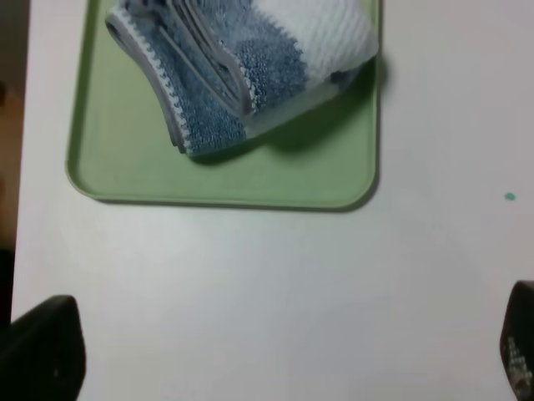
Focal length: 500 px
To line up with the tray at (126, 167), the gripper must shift left.
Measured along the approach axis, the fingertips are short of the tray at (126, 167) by 12.2 inches.
